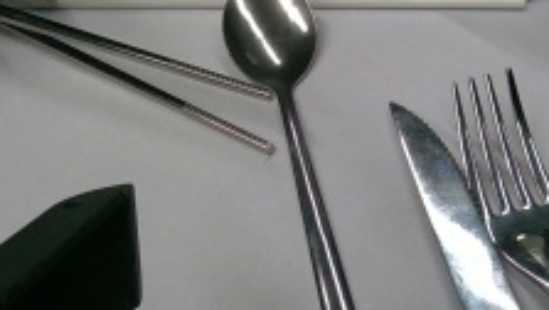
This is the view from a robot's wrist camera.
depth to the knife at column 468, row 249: 14.0cm
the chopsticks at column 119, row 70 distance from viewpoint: 22.4cm
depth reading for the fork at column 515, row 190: 15.0cm
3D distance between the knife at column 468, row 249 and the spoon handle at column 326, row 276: 4.0cm
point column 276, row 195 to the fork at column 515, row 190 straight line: 7.2cm
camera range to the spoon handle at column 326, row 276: 14.6cm
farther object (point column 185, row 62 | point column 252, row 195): point column 185, row 62
